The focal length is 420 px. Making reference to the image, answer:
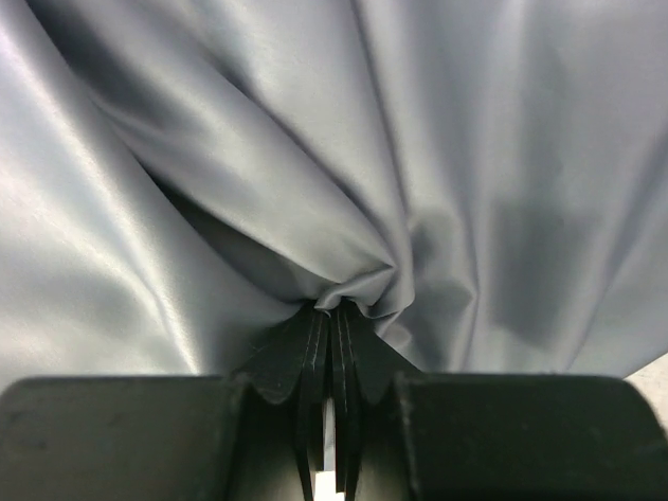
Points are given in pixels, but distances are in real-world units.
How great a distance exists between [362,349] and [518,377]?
0.061 m

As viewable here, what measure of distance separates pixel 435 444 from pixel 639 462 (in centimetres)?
1.4

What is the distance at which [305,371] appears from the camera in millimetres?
81

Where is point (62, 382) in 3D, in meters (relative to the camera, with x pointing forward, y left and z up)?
(0.033, 0.022, -0.011)

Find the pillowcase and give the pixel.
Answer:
[260,177]

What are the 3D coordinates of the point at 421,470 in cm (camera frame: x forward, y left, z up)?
(3.0, -0.6, -1.6)

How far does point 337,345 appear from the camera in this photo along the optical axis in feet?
0.334

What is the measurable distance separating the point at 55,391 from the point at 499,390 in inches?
1.38

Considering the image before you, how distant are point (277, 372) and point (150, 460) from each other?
0.167ft

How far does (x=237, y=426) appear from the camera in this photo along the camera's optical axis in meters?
0.035

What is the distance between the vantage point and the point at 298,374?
0.257 ft

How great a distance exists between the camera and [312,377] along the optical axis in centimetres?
8.1

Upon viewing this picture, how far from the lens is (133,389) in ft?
0.108

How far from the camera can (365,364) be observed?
83 mm

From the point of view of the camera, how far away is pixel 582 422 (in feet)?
0.102
